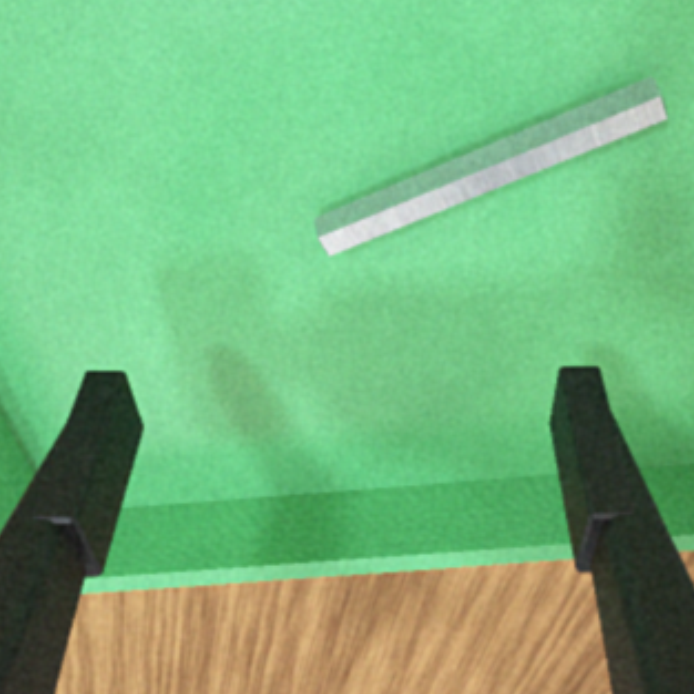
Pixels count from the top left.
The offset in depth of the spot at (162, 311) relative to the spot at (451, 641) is -8 cm.
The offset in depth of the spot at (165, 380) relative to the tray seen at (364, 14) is 5 cm.
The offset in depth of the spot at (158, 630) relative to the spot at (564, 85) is 12 cm.
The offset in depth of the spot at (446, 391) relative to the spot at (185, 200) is 3 cm.
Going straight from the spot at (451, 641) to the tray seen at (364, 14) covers 19 cm.
